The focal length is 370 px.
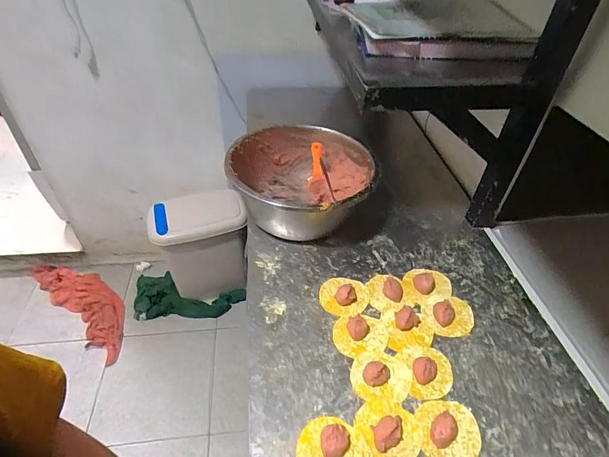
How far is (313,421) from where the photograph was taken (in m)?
0.475

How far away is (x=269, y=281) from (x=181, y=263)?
0.997 meters

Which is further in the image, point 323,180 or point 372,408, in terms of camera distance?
point 323,180

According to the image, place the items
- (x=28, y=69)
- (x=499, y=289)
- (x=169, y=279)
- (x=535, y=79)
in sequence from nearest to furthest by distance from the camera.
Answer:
(x=535, y=79)
(x=499, y=289)
(x=28, y=69)
(x=169, y=279)

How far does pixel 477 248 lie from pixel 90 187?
1411mm

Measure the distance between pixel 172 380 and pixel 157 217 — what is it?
575mm

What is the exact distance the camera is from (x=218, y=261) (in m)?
1.450

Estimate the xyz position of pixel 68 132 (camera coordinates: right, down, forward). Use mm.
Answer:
(-868, -354, 1358)

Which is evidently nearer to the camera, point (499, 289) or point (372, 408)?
point (372, 408)

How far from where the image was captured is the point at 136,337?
142.3 cm

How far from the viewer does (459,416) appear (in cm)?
48.2

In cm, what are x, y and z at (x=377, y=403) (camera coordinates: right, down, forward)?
(9.9, 23.5, 49.7)

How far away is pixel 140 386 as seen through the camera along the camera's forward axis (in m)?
1.288

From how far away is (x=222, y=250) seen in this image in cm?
141.4

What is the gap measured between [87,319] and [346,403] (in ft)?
4.382

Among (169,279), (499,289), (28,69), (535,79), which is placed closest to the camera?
(535,79)

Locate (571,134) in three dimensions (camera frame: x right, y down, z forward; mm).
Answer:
(440, -155, 608)

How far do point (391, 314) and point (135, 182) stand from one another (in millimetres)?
1233

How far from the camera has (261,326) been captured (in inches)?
22.85

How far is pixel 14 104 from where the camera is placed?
4.233ft

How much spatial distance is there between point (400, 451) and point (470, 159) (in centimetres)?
48.5

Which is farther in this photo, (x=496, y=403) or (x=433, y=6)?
(x=433, y=6)

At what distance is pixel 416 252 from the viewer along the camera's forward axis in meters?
0.690
